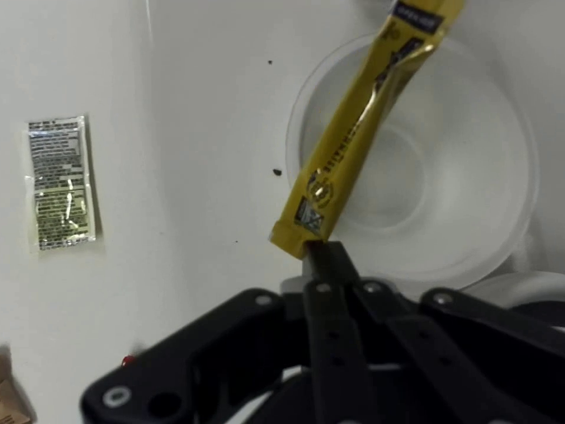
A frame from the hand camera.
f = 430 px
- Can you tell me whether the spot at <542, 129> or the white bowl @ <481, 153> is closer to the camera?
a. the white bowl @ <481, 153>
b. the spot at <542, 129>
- a
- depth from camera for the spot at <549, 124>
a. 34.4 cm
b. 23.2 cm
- a
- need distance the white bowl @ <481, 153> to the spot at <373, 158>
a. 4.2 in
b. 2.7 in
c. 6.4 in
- b
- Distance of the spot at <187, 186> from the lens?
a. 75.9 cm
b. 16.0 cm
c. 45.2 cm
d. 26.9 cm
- d
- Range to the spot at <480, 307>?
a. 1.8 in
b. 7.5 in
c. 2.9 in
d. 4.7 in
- d
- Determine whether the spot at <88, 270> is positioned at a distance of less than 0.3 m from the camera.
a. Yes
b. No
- a
